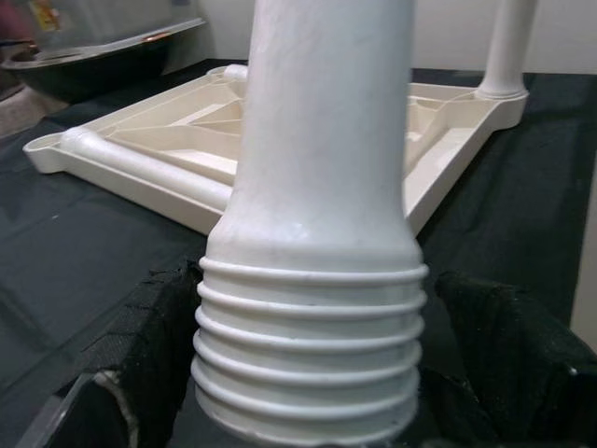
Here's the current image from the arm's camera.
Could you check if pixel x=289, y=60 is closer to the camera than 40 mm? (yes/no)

no

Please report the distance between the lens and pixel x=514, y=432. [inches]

2.8 in

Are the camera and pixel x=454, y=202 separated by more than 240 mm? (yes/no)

yes

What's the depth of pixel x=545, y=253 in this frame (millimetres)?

267 mm

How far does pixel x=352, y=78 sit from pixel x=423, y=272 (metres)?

0.040 m

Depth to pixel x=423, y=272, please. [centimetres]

7.6 cm

